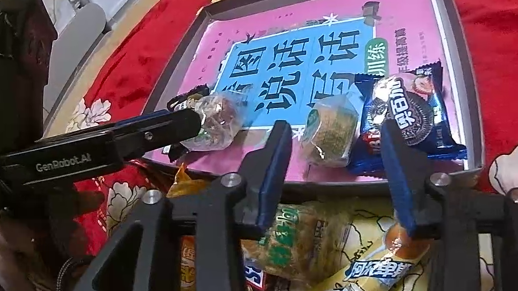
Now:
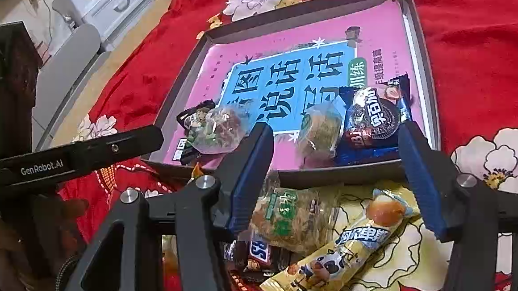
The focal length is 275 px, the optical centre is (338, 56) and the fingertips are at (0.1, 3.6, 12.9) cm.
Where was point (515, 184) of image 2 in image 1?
out of view
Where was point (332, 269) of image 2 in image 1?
out of view
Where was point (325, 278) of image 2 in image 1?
out of view
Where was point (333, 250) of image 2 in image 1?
[342, 284]
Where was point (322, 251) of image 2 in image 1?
[328, 284]
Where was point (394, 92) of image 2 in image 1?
[426, 85]
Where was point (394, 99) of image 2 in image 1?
[425, 93]
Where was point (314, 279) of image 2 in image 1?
out of view
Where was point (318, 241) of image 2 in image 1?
[323, 270]
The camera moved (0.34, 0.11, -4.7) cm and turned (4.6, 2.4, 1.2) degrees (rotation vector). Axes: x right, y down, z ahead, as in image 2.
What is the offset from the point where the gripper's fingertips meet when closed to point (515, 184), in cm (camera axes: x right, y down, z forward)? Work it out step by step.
In image 1: out of view, so can't triangulate
Depth: about 13.6 cm
Right of the camera: about 11.5 cm
Down from the camera: about 8.3 cm
Offset = (right, down, depth) - fingertips = (11.5, 8.3, 13.6) - (0.1, 3.6, 12.9) = (11.4, 4.7, 0.7) cm
Between the fingers? no
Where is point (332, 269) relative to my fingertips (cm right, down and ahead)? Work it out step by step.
In image 1: out of view, so can't triangulate
Depth: about 12.3 cm
Right of the camera: about -0.3 cm
Down from the camera: about 12.2 cm
Offset = (right, down, depth) - fingertips = (-0.3, 12.2, 12.3) - (0.1, 3.6, 12.9) = (-0.4, 8.6, -0.6) cm
Between the fingers? no
